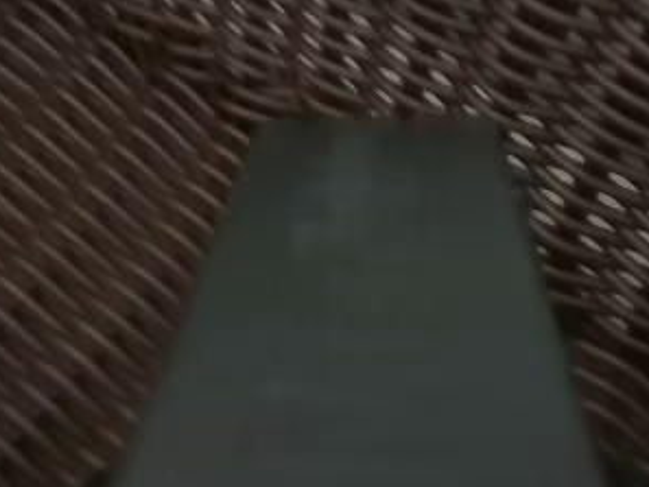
| depth of the spot at pixel 90,204 | 30.0 centimetres. |
| depth of the spot at pixel 473,88 | 26.9 centimetres. |
| depth of the spot at pixel 38,114 | 30.9 centimetres. |
| depth of the spot at pixel 602,186 | 26.5 centimetres. |
| depth of the spot at pixel 79,376 | 28.1 centimetres. |
| depth of the spot at pixel 110,372 | 28.2 centimetres. |
| Euclidean distance the spot at pixel 473,88 to the spot at pixel 90,204 | 9.2 centimetres. |
| the spot at pixel 416,99 depth (from camera) | 27.9 centimetres. |
